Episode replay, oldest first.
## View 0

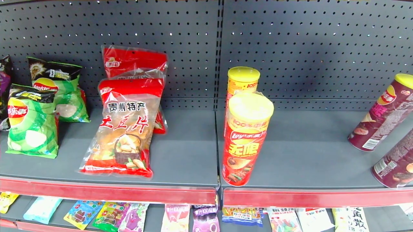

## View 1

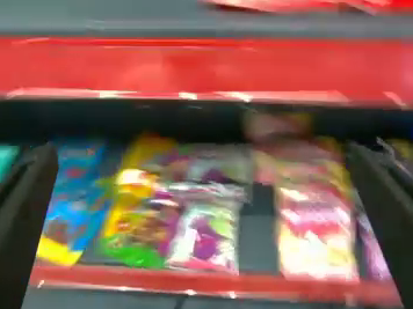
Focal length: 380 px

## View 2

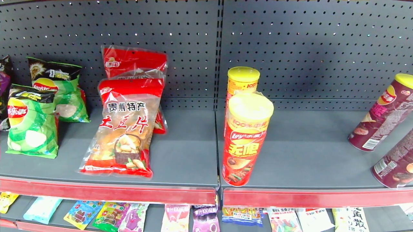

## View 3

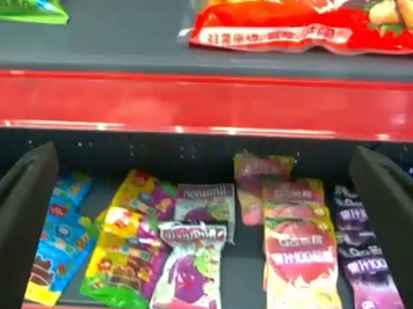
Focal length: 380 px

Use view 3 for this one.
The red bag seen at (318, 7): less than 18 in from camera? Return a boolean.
True
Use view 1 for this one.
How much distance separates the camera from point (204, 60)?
It's 10.2 in away.
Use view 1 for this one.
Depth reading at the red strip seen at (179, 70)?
10.3 in or so.
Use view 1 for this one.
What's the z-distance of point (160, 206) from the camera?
Point (160, 206) sits about 24.6 in away.
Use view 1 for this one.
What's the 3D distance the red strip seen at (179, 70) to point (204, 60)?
It's about 0.7 in.
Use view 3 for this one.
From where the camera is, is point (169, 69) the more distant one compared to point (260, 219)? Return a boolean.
False
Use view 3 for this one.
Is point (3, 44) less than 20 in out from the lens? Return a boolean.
True
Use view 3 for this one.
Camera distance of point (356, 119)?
10.7 in from the camera.
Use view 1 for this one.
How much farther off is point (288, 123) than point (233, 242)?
Point (288, 123) is farther by 5.8 in.
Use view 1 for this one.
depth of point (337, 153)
Looks like 27.9 in.
